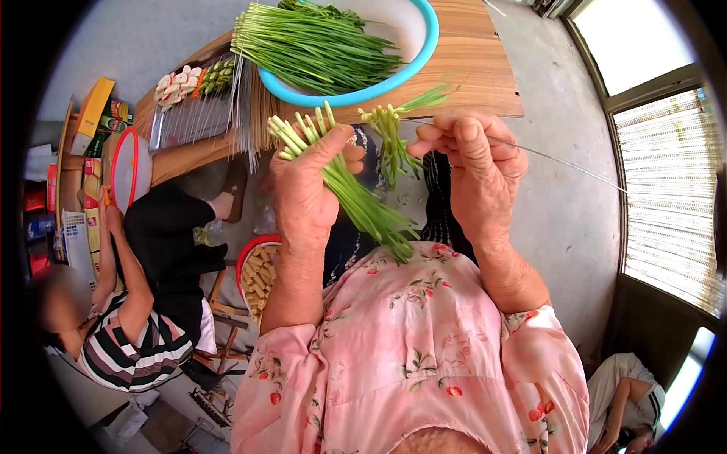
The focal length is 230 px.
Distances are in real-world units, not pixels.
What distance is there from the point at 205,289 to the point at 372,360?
107.6cm

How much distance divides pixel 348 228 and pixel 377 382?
0.780ft

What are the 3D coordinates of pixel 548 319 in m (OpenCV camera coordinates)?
(0.209, 0.119, 0.211)

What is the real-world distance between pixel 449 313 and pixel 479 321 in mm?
37

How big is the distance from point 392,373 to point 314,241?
154 millimetres

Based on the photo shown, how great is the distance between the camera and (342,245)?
1.188 ft

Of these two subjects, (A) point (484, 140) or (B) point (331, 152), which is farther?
(B) point (331, 152)

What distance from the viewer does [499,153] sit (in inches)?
5.95

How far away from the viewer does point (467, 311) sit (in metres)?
0.236

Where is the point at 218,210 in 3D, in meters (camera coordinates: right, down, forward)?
(-0.591, -0.043, 0.718)

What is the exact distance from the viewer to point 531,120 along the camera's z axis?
0.681 m

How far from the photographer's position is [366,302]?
0.280 m

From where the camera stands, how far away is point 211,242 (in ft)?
2.844

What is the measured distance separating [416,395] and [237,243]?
3.092ft

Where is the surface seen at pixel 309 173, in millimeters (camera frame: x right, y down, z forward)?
(-59, -43, 195)

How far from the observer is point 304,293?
0.244 meters

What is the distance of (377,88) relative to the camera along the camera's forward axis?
1.096ft

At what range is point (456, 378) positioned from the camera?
0.590ft

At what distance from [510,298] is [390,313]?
148 millimetres
